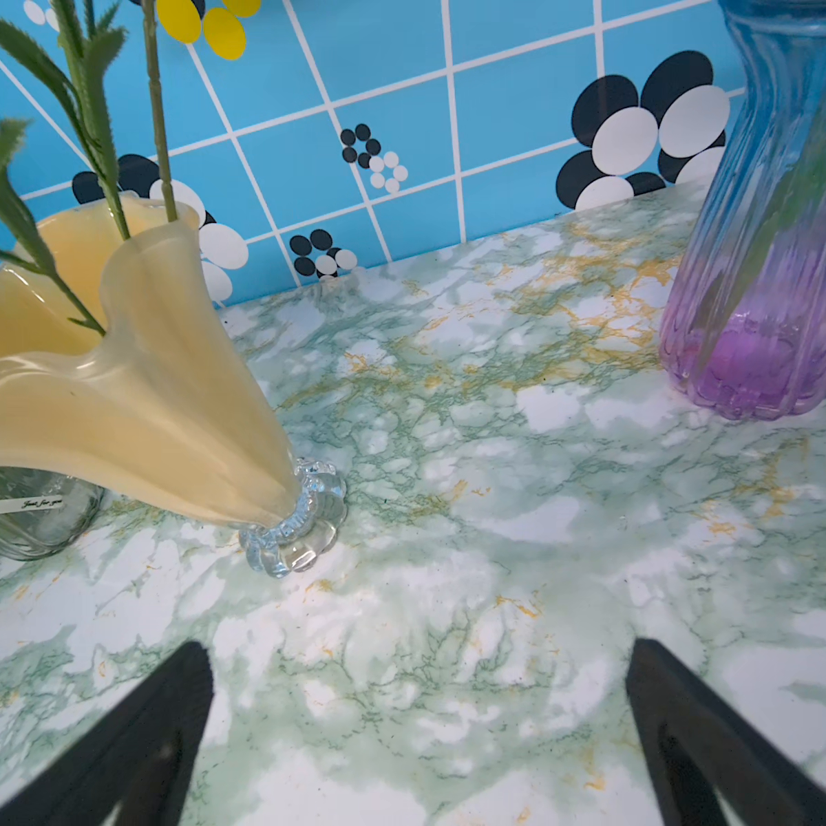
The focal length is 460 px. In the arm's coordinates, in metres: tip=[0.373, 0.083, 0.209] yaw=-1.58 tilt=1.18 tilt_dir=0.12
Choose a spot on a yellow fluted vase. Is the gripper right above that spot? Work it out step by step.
Yellow fluted vase: pixel (92, 400)
Going straight down, the gripper lands at: (522, 759)
Gap right in the picture: about -0.132 m
Gap up in the picture: about 0.096 m
Picture right, in the arm's axes = (cos(yaw), sin(yaw)) = (cos(-1.58), sin(-1.58)) = (-0.009, -1.000)
Picture up, in the arm's axes = (-sin(yaw), cos(yaw)) = (1.000, -0.009)
Move = gap right * picture right + gap up * picture up = -0.132 * (-0.009, -1.000) + 0.096 * (1.000, -0.009) = (0.097, 0.131) m
New position = tip + move = (0.373, 0.083) + (0.097, 0.131) = (0.470, 0.214) m
Distance to move = sqrt(0.097^2 + 0.131^2) = 0.163 m
Lined up (within 0.02 m)? 0.163 >= 0.02, so no
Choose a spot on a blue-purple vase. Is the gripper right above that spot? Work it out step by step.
Blue-purple vase: pixel (773, 287)
Going straight down, the gripper lands at: (522, 759)
Gap right in the picture: about 0.172 m
Gap up in the picture: about 0.184 m
Picture right, in the arm's axes = (cos(yaw), sin(yaw)) = (cos(-1.58), sin(-1.58)) = (-0.009, -1.000)
Picture up, in the arm's axes = (-sin(yaw), cos(yaw)) = (1.000, -0.009)
Move = gap right * picture right + gap up * picture up = 0.172 * (-0.009, -1.000) + 0.184 * (1.000, -0.009) = (0.182, -0.174) m
New position = tip + move = (0.373, 0.083) + (0.182, -0.174) = (0.555, -0.091) m
Distance to move = sqrt(0.182^2 + (-0.174)^2) = 0.252 m
Lined up (within 0.02 m)? 0.252 >= 0.02, so no
